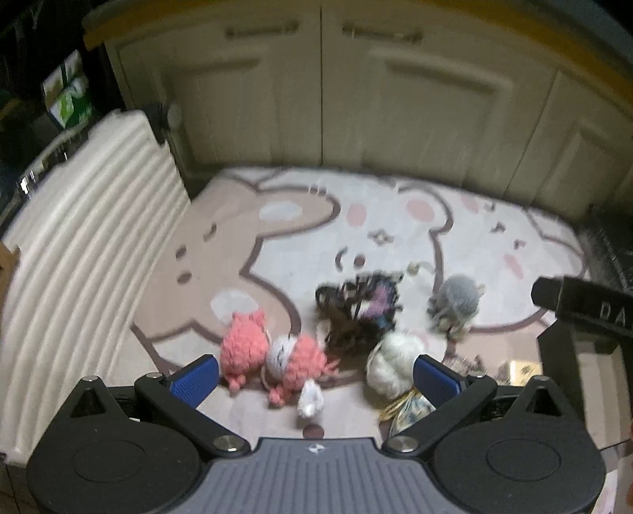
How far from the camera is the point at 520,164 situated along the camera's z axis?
0.425 m

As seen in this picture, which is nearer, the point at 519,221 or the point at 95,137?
the point at 95,137

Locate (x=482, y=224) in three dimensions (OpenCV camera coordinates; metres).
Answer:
(0.266, -0.106, 0.414)

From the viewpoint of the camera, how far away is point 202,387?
116mm

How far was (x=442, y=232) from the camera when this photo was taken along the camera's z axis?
15.81 inches

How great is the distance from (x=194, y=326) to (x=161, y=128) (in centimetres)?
30.6

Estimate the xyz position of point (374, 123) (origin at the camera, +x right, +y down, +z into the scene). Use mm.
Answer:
(93, -270, 418)

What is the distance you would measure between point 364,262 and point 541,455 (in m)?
0.338

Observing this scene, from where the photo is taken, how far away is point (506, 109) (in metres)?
0.342

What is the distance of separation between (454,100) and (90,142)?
52.1cm

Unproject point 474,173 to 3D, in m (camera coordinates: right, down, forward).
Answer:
(0.296, -0.220, 0.467)

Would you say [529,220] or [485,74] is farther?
[529,220]

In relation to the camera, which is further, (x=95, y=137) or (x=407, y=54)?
(x=407, y=54)

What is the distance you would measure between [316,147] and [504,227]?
0.347 meters

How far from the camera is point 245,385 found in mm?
298

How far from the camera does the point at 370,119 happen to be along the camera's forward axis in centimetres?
41.2

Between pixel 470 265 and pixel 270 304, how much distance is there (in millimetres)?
274

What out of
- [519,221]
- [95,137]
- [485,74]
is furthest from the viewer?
[519,221]

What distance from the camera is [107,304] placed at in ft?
1.023

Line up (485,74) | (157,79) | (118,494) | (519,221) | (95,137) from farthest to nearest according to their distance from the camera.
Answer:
1. (519,221)
2. (157,79)
3. (485,74)
4. (95,137)
5. (118,494)

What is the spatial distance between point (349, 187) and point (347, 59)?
0.679 feet

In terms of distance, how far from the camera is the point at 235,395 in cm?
29.3

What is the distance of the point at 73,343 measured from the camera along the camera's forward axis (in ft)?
0.823
